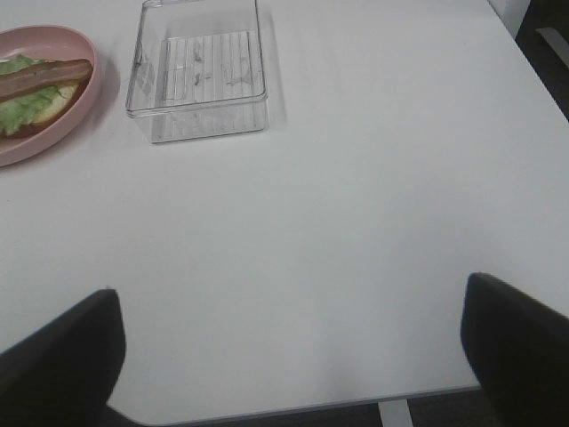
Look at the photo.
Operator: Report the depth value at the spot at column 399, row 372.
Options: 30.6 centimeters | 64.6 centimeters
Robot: 30.6 centimeters
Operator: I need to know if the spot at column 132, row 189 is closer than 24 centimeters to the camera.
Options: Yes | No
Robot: No
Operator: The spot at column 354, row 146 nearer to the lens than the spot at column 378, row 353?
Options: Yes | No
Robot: No
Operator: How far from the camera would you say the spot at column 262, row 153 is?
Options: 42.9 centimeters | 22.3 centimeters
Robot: 42.9 centimeters
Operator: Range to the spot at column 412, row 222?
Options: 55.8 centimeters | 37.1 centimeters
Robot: 37.1 centimeters
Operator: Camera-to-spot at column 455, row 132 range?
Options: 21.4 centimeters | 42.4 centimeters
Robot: 42.4 centimeters
